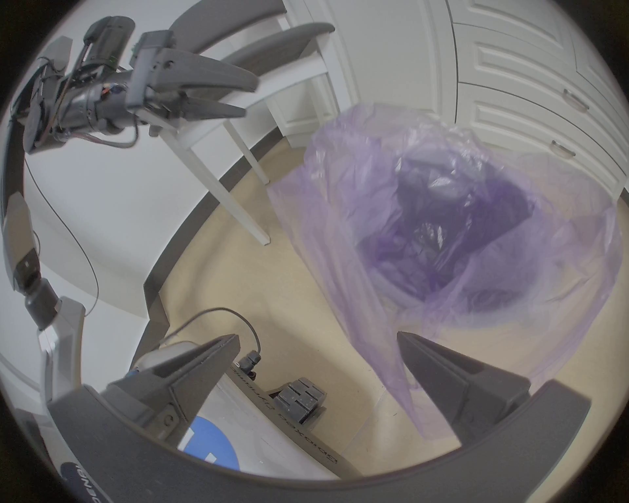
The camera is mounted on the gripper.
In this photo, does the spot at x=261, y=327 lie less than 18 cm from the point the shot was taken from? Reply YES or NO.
NO
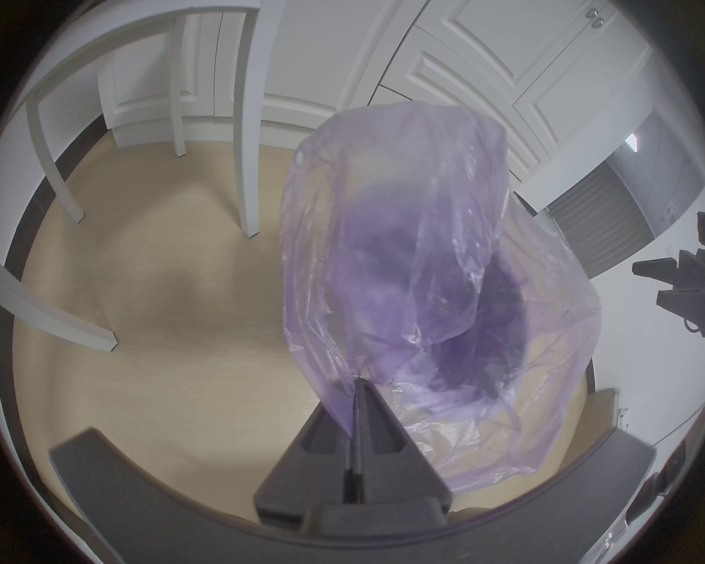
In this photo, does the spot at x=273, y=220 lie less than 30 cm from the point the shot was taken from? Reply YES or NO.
NO
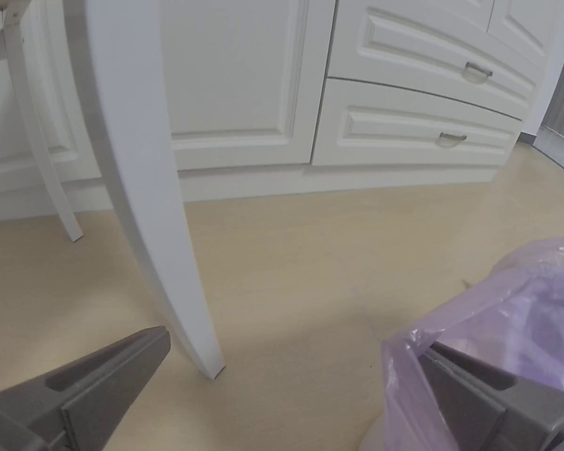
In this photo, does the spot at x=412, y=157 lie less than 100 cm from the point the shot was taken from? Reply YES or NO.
YES
